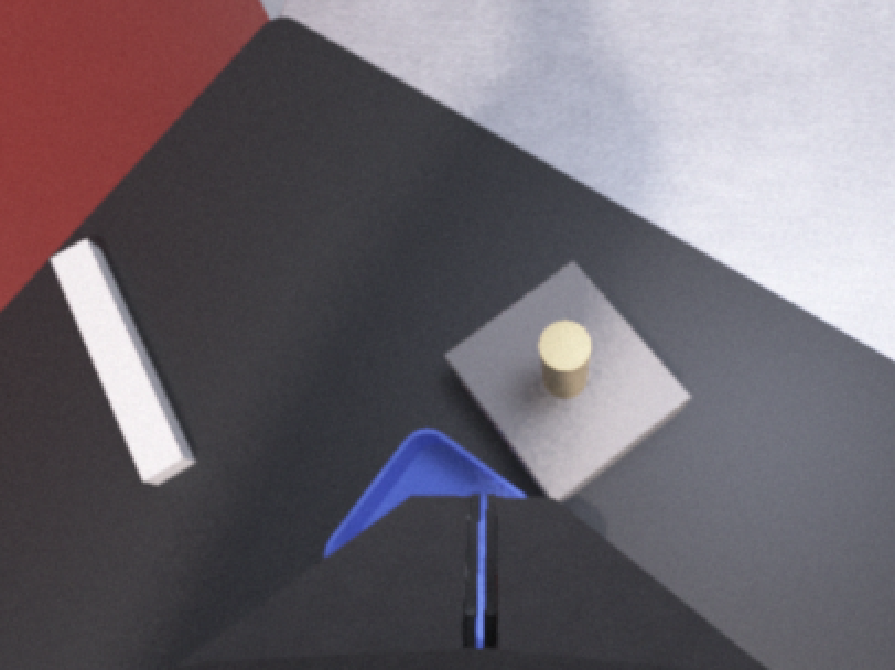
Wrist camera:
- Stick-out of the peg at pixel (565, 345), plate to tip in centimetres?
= 4
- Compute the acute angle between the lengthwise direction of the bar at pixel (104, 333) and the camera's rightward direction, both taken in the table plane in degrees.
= 60
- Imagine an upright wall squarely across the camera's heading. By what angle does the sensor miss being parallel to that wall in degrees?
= 71
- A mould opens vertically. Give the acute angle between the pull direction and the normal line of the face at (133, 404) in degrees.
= 0
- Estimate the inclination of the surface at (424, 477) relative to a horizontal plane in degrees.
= 0
